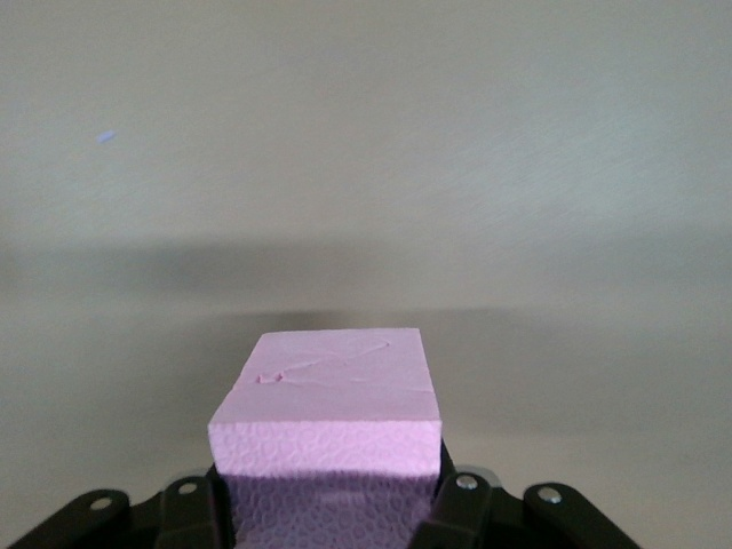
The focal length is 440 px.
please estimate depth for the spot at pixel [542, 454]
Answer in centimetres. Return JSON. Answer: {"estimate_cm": 26.6}
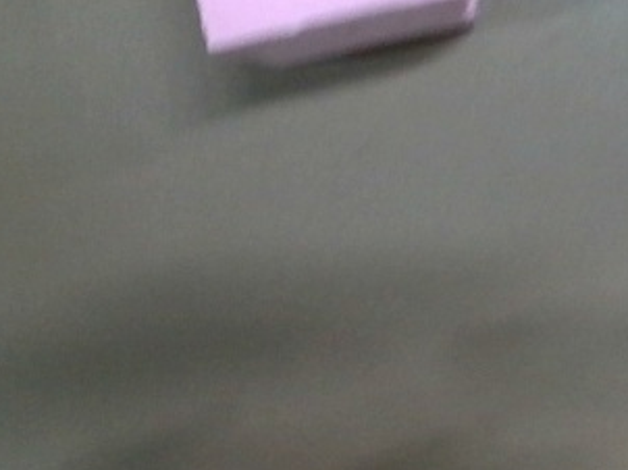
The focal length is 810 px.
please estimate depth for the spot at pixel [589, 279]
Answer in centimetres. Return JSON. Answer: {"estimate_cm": 23.6}
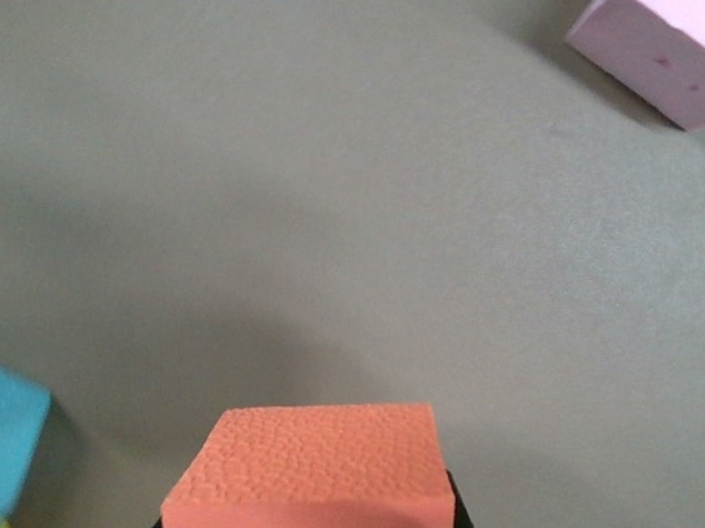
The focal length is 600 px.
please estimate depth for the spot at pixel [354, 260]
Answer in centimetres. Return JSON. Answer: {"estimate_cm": 25.4}
